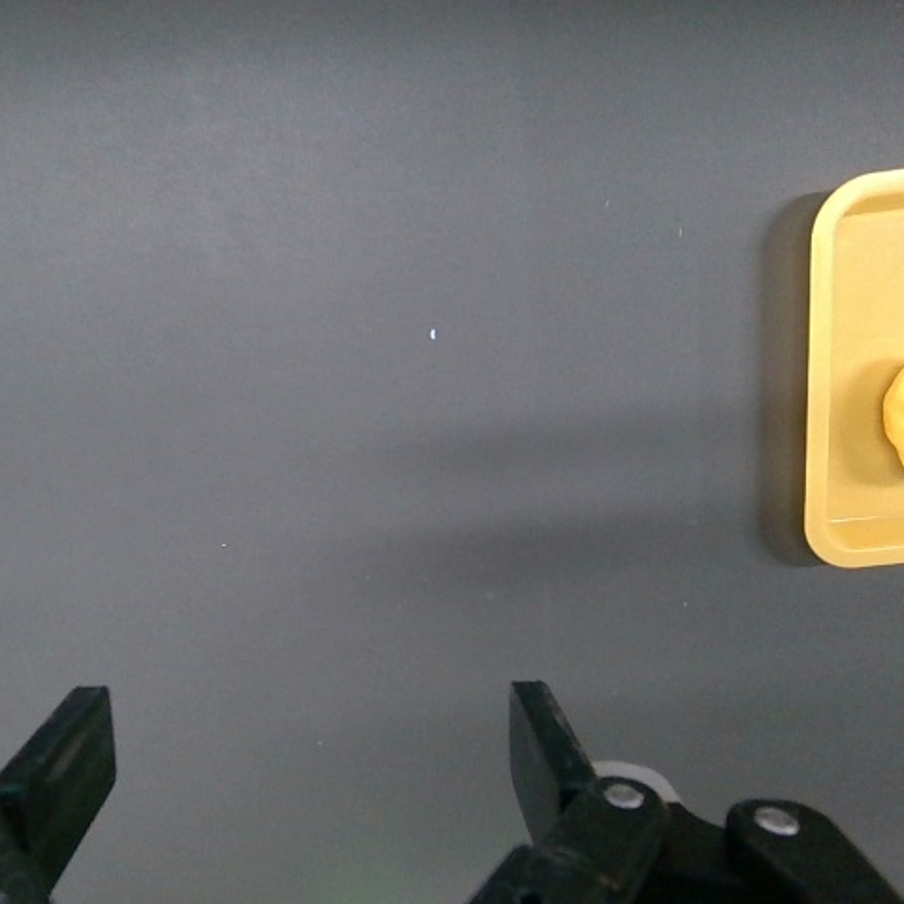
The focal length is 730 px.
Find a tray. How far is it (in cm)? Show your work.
Pixel: (884, 245)
Edges: (880, 174), (880, 564)
Span in pixels = 564 - 174 = 390 px
Physical span ~ 26.3 cm
Depth = focal length * physical span / span in pixels = 730 * 26.3 / 390 = 49.2 cm
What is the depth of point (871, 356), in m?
0.50
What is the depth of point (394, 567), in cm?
55.0
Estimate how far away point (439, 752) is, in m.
0.59
